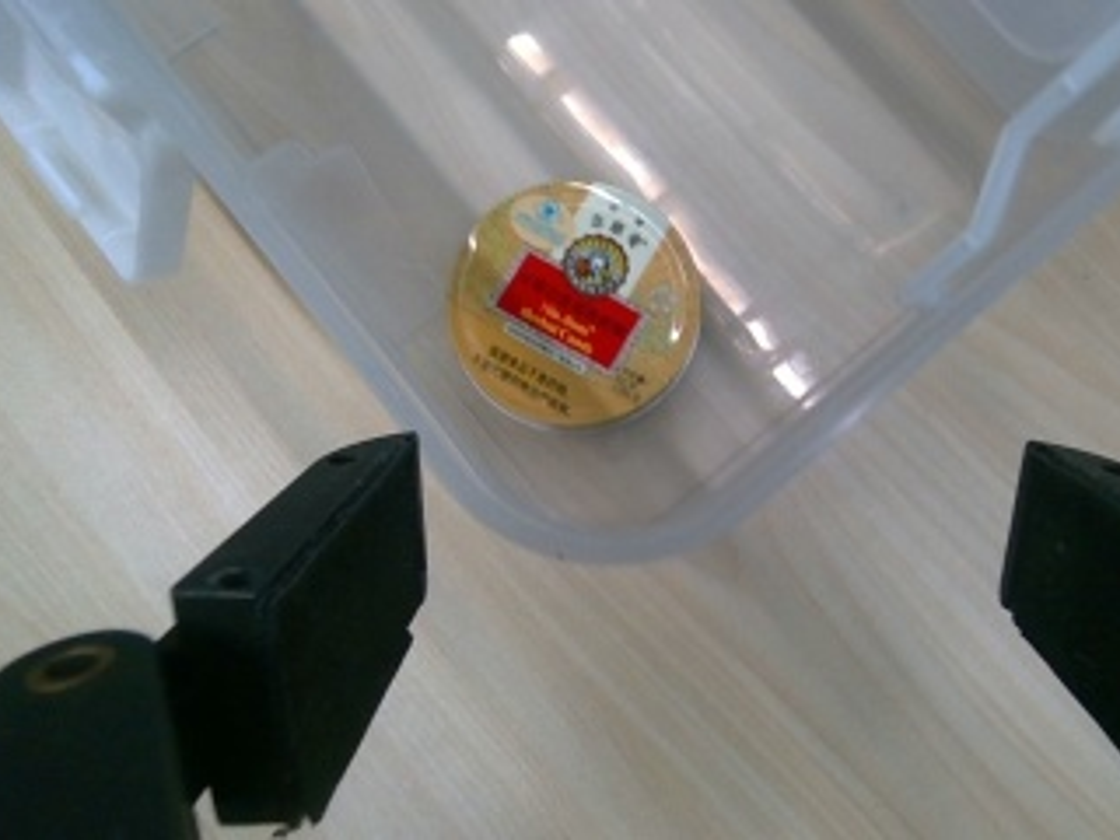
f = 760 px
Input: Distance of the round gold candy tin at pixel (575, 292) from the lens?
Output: I'd estimate 20.3 cm.
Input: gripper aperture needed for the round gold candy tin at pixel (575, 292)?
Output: It measures about 6.5 cm.
